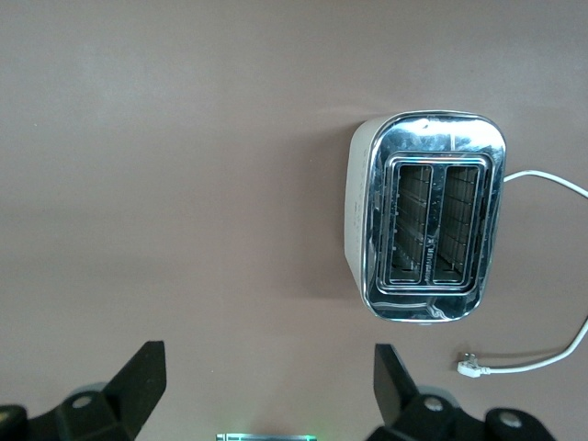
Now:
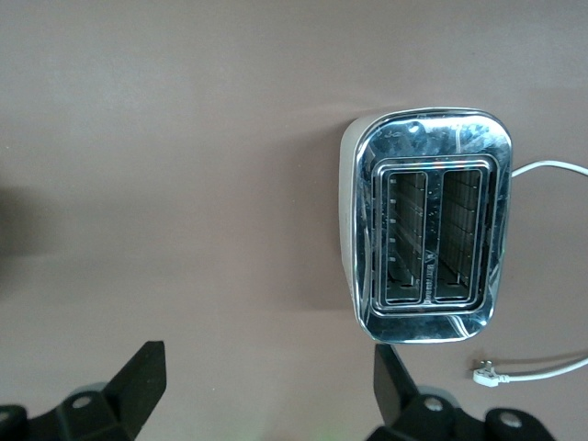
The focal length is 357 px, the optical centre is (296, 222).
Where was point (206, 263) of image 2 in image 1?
[216, 247]
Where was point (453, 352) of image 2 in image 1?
[441, 343]
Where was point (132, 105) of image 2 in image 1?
[160, 93]
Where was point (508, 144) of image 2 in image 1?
[502, 146]
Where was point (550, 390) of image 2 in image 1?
[526, 383]
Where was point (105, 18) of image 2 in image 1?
[142, 13]
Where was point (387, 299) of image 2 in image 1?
[390, 279]
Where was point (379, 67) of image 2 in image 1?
[389, 76]
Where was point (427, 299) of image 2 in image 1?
[426, 280]
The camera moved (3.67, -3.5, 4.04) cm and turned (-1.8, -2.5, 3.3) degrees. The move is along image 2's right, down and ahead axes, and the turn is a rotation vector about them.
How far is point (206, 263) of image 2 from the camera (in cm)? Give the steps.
Match in image 1: (216, 247)
Lens distortion: small
With the camera's turn undone = (216, 247) rotated by (1.8, 2.5, -3.3) degrees = (234, 240)
Parallax in x = 234 - 206 = 28 px
Pixels from centre = 234 - 296 = -62 px
Depth = (focal length × move right - pixels from centre × move ahead) / parallax = (357 × 3.67 - (-62) × 4.04) / 28 = (1310.19 - (-250.48)) / 28 = 1560.67 / 28 = 55.7 cm
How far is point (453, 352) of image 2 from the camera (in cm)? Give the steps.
Match in image 1: (441, 343)
Lens distortion: small
With the camera's turn undone = (441, 343) rotated by (1.8, 2.5, -3.3) degrees = (464, 324)
Parallax in y = 324 - 352 = -28 px
Pixels from centre = 324 - 222 = 102 px
Depth = (focal length × move down - pixels from centre × move ahead) / parallax = (357 × (-3.5) - 102 × 4.04) / (-28) = (-1249.5 - 412.08) / (-28) = -1661.58 / (-28) = 59.3 cm
